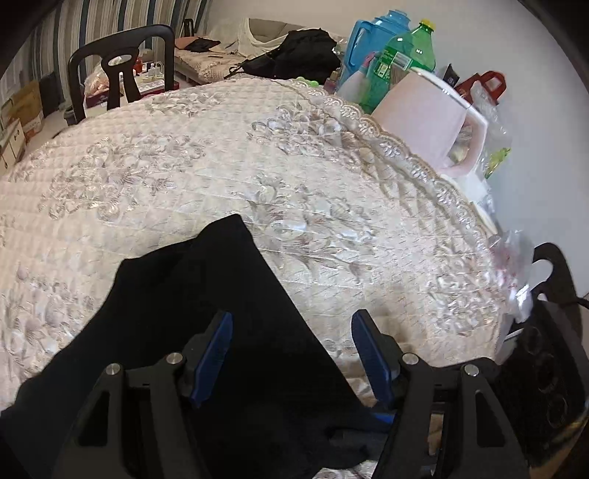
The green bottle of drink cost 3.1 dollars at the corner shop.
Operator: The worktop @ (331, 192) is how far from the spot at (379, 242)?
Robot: 92 millimeters
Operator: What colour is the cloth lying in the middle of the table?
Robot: The cloth is black.
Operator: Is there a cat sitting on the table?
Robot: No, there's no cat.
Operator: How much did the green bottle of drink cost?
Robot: 3.1 dollars
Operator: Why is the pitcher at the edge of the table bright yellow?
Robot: The pitcher isn't yellow; it is a pale pinkish white.
